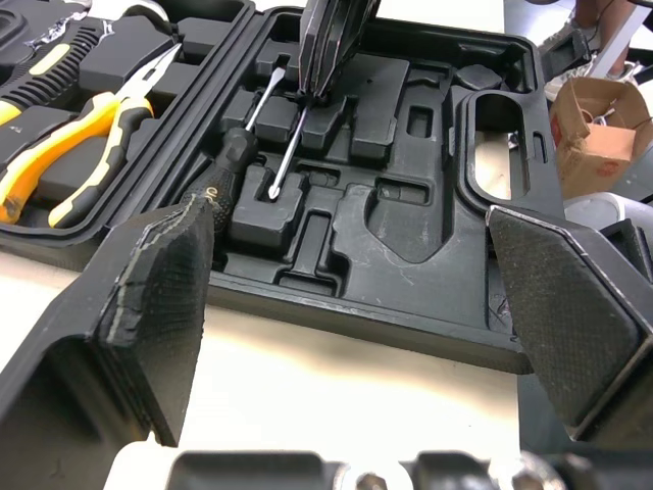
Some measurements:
Could you estimate how far the spot at (181, 33) is from the camera?
A: 0.27 metres
B: 0.13 metres
-> A
How far into the scene is the spot at (188, 379), counting from the camera?
A: 0.08 metres
B: 0.21 metres
C: 0.05 metres
D: 0.13 metres
-> A
camera distance: the spot at (219, 144) less than the spot at (72, 373)?
A: No
B: Yes
-> A
